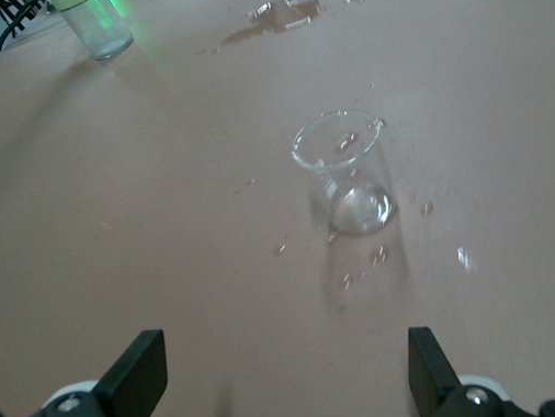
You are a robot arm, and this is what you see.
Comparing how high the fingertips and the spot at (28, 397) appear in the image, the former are higher.
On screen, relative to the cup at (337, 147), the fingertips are lower.
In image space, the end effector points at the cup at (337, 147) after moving up.
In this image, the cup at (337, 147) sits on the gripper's right.
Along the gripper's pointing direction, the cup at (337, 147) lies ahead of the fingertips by 17.0 cm.
